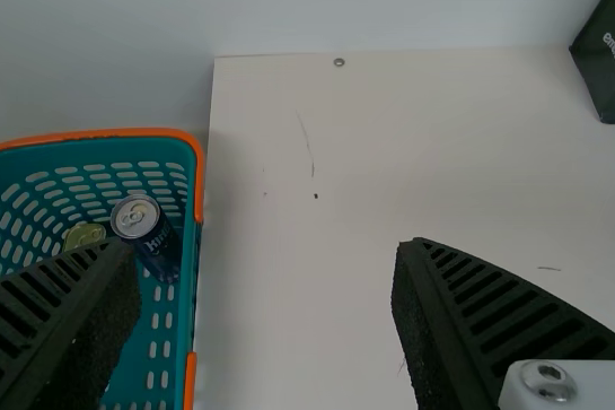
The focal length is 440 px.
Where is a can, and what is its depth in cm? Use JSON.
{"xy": [86, 233], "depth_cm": 59.1}
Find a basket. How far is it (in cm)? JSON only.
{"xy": [8, 205], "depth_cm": 51.4}
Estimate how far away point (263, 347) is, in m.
0.43
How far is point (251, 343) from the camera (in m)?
0.43
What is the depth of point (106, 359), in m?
0.10
